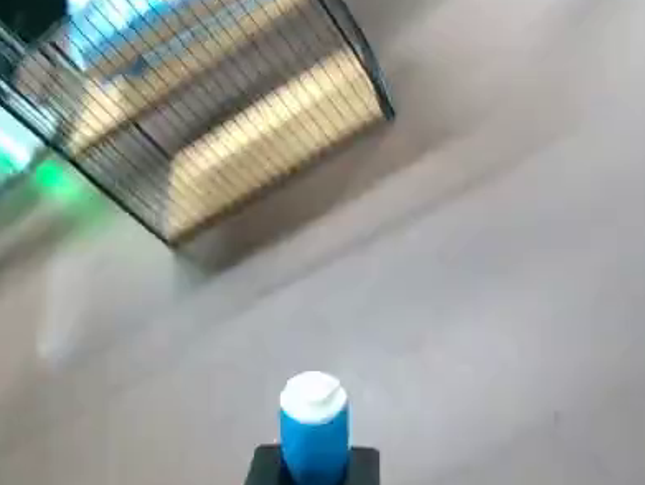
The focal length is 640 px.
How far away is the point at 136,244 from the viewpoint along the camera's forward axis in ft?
2.589

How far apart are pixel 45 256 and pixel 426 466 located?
0.696 m

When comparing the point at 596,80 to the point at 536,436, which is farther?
the point at 596,80

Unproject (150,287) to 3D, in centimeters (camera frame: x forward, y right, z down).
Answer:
(71.1, -18.8, 5.0)

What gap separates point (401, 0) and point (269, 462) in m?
0.746

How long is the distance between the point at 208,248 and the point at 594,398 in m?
0.440

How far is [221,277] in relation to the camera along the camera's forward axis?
64.9 centimetres

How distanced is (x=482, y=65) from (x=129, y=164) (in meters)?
0.417

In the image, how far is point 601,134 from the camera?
48.5 cm

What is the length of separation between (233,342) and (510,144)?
0.981 ft

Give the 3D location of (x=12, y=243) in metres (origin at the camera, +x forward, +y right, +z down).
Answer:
(1.014, -0.481, 0.002)

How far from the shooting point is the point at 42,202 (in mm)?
1049

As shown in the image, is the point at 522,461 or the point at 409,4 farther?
the point at 409,4

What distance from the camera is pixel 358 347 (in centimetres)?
49.4

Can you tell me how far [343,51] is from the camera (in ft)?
2.492

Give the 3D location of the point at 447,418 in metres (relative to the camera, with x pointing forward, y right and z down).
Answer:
(0.415, 0.083, 0.116)

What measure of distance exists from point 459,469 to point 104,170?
48.5 centimetres

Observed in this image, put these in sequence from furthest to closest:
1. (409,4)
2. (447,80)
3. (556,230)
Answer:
(409,4) > (447,80) > (556,230)

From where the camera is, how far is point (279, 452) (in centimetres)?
14.7

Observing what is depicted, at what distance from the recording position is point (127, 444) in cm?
57.8

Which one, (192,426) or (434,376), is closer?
(434,376)

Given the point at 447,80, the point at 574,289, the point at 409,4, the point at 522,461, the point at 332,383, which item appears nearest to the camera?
the point at 332,383

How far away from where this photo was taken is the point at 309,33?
84.3cm
